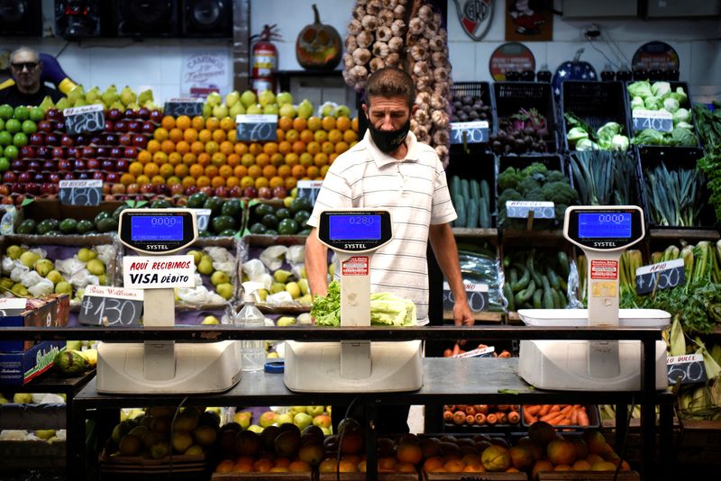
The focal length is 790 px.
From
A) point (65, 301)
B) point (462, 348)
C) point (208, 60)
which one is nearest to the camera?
point (65, 301)

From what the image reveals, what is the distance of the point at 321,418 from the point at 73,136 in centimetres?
341

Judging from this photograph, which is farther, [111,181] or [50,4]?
[50,4]

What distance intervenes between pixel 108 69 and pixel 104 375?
699 centimetres

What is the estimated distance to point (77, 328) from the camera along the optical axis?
216 centimetres

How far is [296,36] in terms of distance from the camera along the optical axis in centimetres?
841

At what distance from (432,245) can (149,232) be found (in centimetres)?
160

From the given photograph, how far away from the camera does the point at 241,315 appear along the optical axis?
3854 mm

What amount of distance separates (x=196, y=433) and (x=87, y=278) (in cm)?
310

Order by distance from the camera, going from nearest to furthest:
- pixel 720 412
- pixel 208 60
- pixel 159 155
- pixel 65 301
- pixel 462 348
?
pixel 65 301, pixel 720 412, pixel 462 348, pixel 159 155, pixel 208 60

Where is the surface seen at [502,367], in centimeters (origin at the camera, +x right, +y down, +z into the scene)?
(49, 44, 270)

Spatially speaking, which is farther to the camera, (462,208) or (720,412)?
(462,208)

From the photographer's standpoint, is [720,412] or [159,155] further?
[159,155]

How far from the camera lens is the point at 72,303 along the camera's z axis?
16.9ft

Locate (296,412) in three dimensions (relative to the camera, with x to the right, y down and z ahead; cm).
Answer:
(-36, 97, 443)

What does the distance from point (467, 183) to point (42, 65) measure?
4.53 metres

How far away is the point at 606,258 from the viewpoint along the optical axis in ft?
7.62

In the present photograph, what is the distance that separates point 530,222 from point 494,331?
2.88 metres

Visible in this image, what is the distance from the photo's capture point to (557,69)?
7461 mm

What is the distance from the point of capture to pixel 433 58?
4590 millimetres

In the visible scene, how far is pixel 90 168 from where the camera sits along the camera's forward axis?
241 inches

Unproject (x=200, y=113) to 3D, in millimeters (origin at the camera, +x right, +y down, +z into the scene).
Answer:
(-1289, -1020, 6332)

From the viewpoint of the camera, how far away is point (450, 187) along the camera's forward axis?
5555 mm
